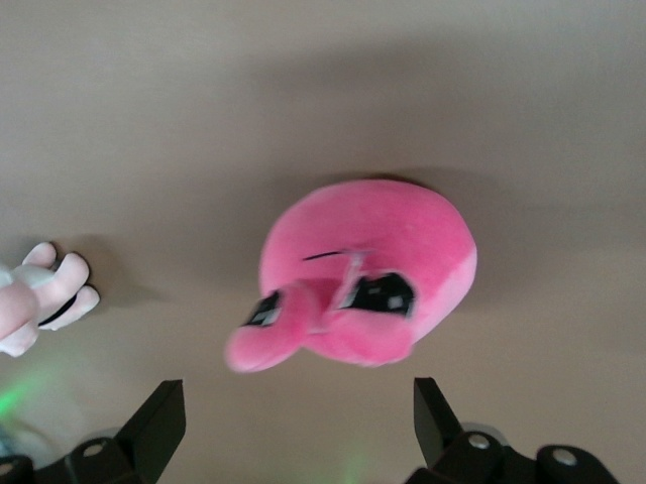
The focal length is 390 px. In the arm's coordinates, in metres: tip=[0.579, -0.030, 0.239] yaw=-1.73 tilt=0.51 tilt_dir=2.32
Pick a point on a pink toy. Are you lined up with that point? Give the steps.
Pink toy: at (368, 261)
Going straight down, the gripper lands at: (350, 278)
Error right in the picture ≈ 0.006 m
Error up in the picture ≈ -0.001 m
Picture right, in the arm's axes = (cos(yaw), sin(yaw)) = (cos(-1.73), sin(-1.73)) = (-0.159, -0.987)
Picture up, in the arm's axes = (-sin(yaw), cos(yaw)) = (0.987, -0.159)
Move = error right · picture right + error up · picture up = 0.006 · (-0.159, -0.987) + (-0.001) · (0.987, -0.159) = (-0.002, -0.006) m
Target = tip + move = (0.579, -0.030) + (-0.002, -0.006) = (0.577, -0.036) m
Length of the move = √((-0.002)² + (-0.006)²) = 0.006 m
Lined up (within 0.02 m)? 0.006 < 0.02, so yes
